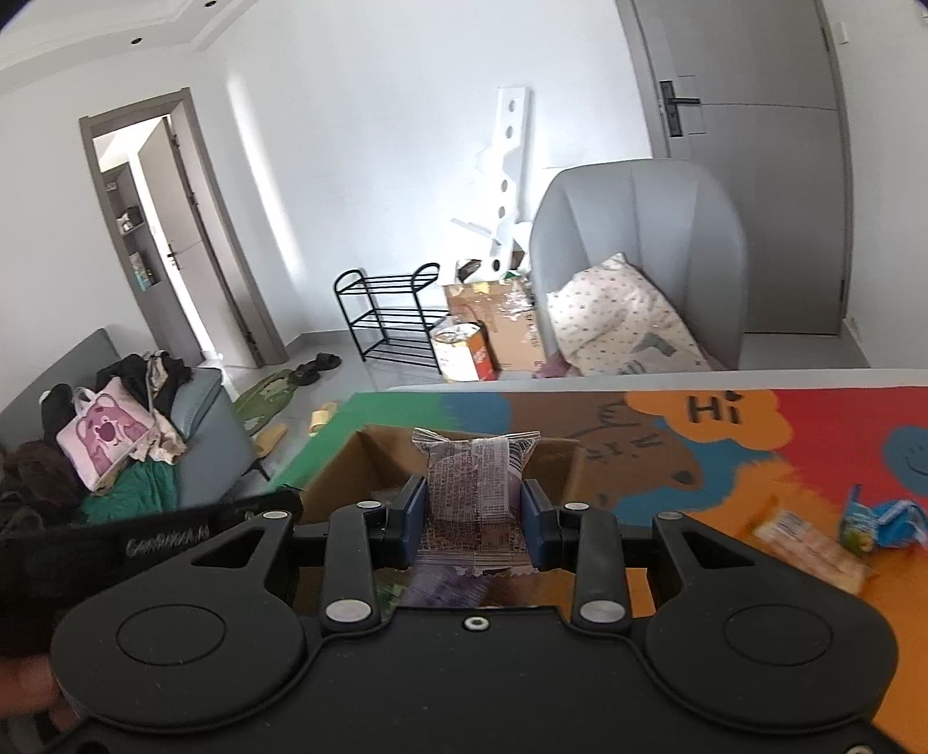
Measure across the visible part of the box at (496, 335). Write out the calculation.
True size ≈ 39.3 cm
Edges: (486, 282), (504, 370)
Apparent size = √((504 − 486)² + (370 − 282)²) = 90 px
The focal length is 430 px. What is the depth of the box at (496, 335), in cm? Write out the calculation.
Distance = focal length × true size ÷ apparent size = 430 × 39.3 ÷ 90 = 187.8 cm
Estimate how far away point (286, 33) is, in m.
1.593
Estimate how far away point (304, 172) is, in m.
2.101
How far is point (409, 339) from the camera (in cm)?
240.3
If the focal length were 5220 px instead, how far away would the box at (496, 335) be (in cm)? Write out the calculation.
Distance = focal length × true size ÷ apparent size = 5220 × 39.3 ÷ 90 = 2279.4 cm
